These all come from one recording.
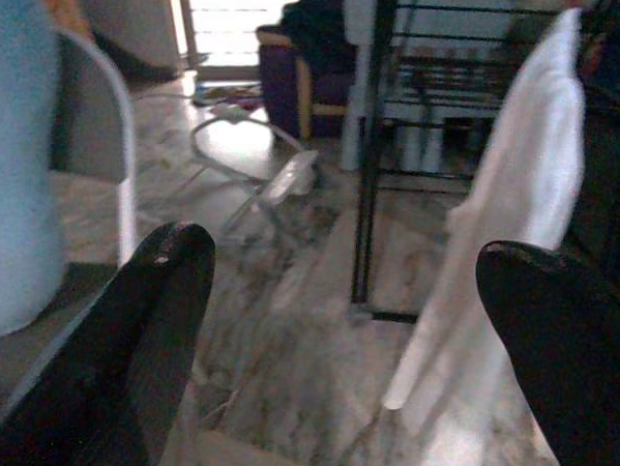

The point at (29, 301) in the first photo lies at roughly 49.6cm from the camera.
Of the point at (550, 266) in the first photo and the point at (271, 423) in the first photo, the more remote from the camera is the point at (271, 423) in the first photo.
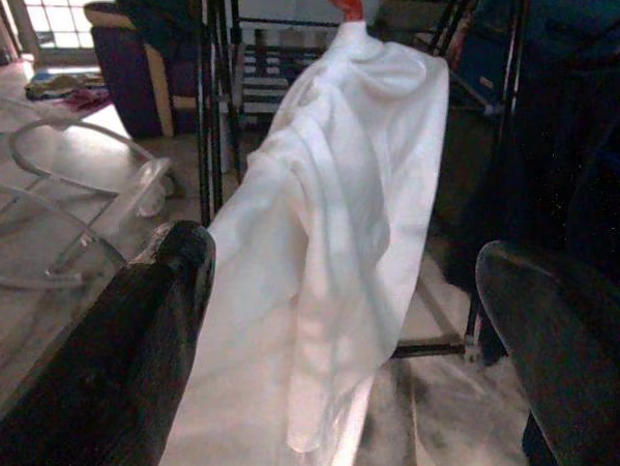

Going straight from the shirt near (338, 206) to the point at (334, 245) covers 2.0cm.
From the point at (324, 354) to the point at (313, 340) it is 1.3cm.
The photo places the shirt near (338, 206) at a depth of 20.3cm.
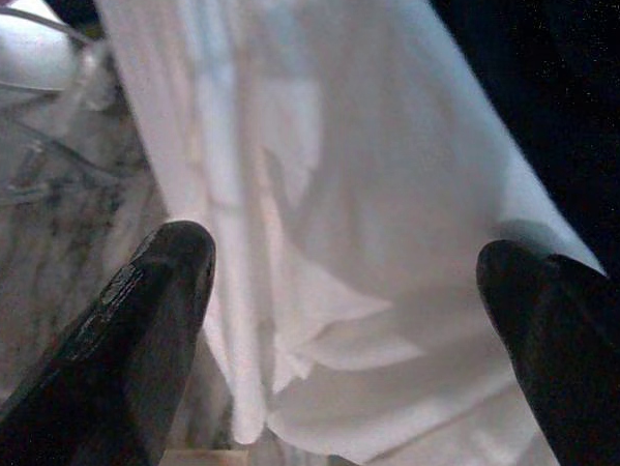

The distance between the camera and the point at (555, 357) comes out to 7.1cm.
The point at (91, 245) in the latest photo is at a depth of 91.6cm.
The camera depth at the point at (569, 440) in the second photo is 6.9cm.
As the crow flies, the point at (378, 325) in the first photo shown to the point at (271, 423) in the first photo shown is 35.2cm.
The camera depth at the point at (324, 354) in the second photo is 23.7cm.
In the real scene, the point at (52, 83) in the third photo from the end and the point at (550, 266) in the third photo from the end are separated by 52.9cm, point to point.
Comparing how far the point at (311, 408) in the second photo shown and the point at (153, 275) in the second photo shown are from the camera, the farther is the point at (311, 408) in the second photo shown.
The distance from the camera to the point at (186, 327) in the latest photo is 7.6cm.
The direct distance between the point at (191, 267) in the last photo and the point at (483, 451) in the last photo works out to 11.2cm.
